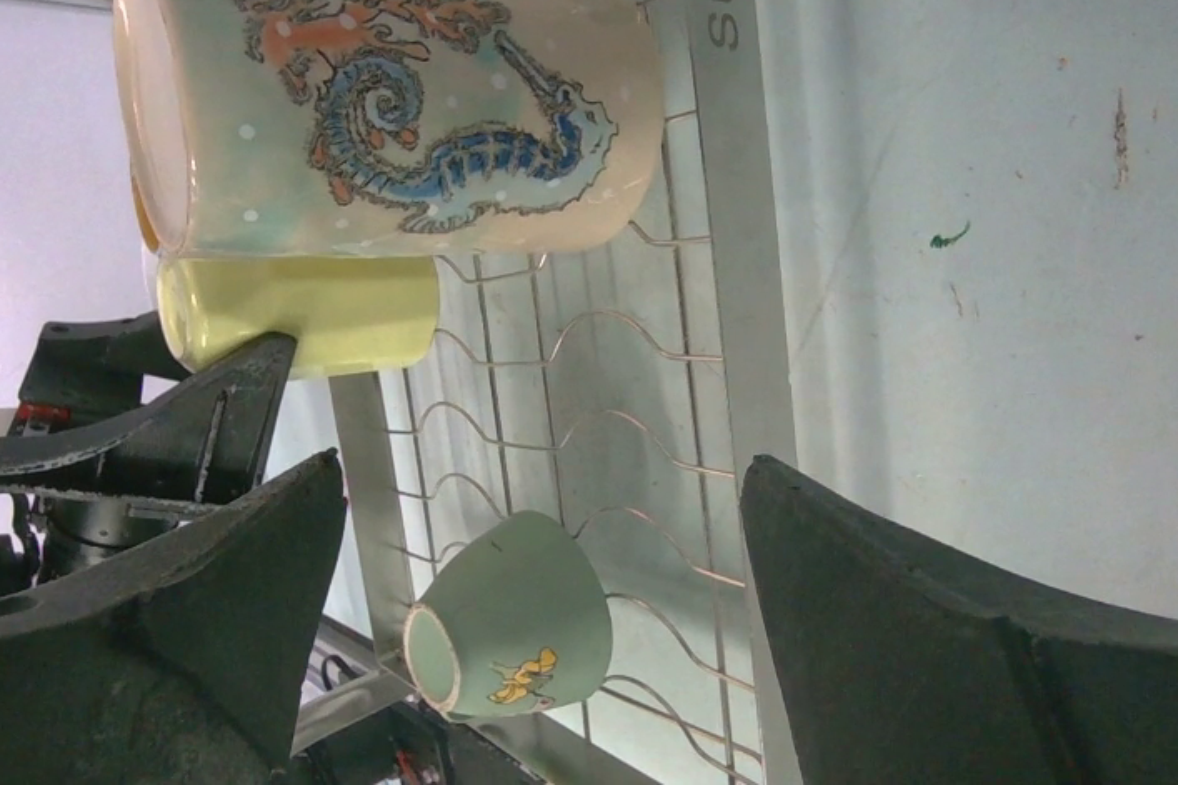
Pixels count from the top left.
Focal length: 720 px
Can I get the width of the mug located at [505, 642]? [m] 0.086 m or so.
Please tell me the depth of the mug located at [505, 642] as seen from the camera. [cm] I'd estimate 27.8 cm.
